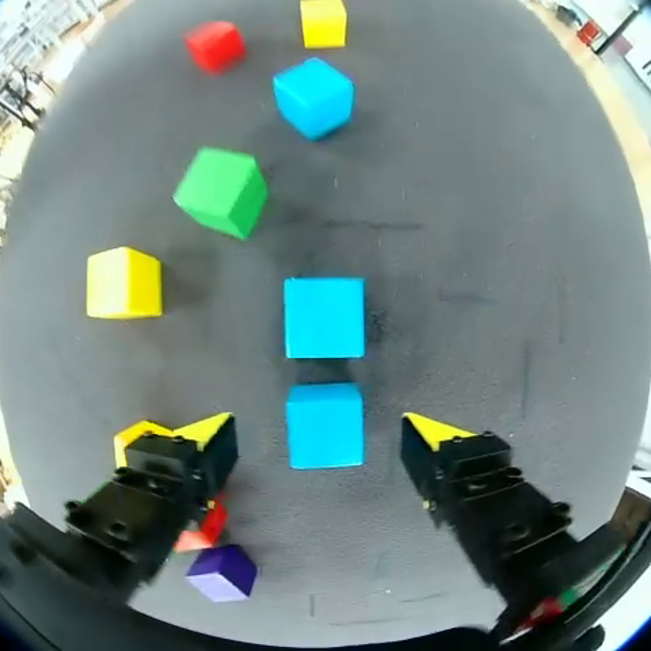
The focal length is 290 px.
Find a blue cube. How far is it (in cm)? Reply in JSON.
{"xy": [323, 423], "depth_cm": 10.7}
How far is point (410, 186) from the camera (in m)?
0.139
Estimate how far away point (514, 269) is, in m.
0.139
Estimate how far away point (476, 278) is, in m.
0.138
